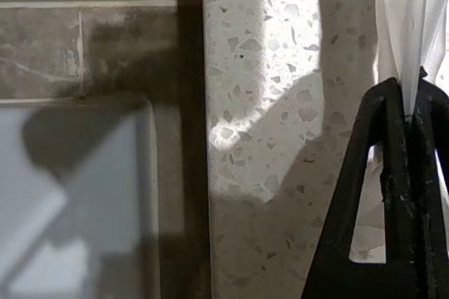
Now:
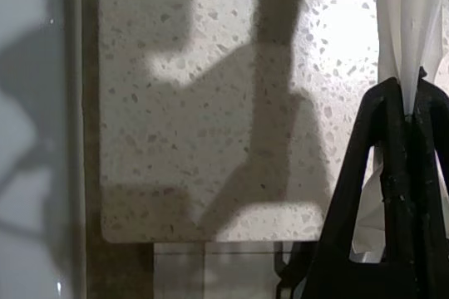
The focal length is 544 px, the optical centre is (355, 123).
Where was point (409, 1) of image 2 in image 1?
moved
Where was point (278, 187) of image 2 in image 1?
out of view
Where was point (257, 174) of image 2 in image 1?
out of view
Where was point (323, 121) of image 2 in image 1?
out of view
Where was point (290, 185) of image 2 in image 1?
out of view
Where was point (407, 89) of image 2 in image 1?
on the gripper
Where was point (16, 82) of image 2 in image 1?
out of view
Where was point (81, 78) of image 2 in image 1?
out of view
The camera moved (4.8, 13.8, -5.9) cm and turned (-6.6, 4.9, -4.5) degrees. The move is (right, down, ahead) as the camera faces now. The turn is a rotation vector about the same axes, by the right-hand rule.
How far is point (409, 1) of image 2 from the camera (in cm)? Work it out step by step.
Match in image 1: it moved, so can't triangulate
Depth ≈ 12.7 cm
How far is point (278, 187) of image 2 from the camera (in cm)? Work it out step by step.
Match in image 1: out of view, so can't triangulate
Depth ≈ 27.3 cm
